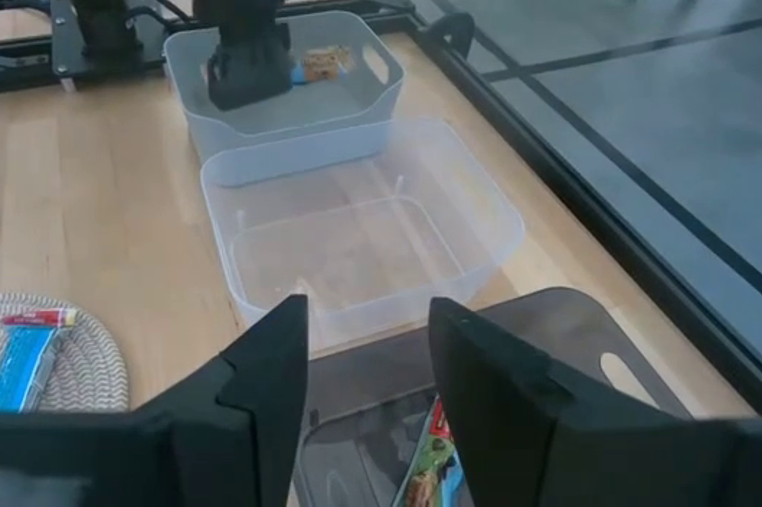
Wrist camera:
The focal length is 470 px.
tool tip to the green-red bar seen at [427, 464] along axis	4.1 in
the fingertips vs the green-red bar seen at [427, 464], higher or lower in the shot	higher
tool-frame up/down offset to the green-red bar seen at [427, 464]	5.8 in down
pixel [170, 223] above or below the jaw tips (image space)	above
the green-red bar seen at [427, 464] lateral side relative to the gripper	right
